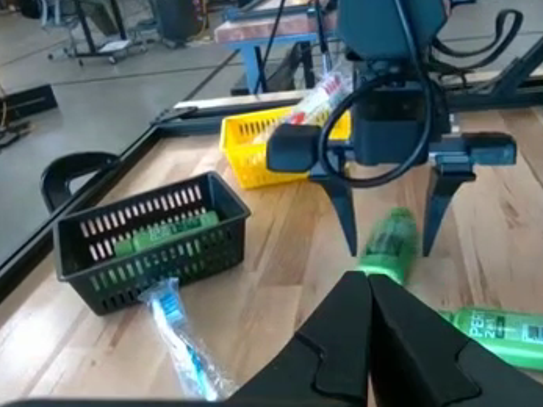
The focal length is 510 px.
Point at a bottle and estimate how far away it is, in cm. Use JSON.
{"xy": [387, 244], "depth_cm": 41.0}
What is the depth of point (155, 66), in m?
4.949
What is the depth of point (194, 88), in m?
4.057
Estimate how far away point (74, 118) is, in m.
3.969
